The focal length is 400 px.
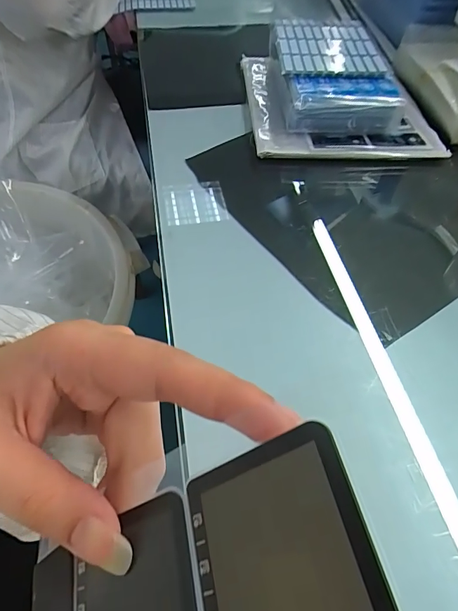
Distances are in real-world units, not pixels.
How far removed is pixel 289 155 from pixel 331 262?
117.1 centimetres

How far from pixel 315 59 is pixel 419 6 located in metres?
0.219

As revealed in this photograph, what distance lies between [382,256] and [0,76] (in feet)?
4.981

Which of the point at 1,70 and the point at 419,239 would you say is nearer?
the point at 1,70

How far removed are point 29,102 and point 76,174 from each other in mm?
139

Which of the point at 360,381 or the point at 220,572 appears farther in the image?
the point at 360,381

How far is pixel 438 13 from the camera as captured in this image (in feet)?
1.746

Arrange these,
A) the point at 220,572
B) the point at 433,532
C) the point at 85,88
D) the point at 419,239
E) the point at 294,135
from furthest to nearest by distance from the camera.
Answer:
the point at 419,239, the point at 85,88, the point at 294,135, the point at 433,532, the point at 220,572

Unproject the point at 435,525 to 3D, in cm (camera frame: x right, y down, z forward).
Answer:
(11.4, 12.1, 22.2)

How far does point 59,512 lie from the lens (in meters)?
0.125

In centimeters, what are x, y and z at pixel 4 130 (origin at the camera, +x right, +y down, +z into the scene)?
(-41.8, -32.6, 74.9)

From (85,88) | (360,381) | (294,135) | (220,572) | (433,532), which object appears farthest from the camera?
(85,88)

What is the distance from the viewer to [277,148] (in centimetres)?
44.3

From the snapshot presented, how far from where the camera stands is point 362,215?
165.3 centimetres

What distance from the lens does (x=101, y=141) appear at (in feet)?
2.583

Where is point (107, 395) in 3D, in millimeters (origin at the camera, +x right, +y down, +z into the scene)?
(-41, 30, 135)

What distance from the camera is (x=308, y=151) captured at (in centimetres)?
43.0

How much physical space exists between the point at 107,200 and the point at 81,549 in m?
0.773

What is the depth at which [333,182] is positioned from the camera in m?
0.491

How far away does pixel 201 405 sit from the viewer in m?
0.117

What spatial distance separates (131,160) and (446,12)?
555 millimetres

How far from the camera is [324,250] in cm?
153.7

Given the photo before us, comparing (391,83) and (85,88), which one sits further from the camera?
(85,88)
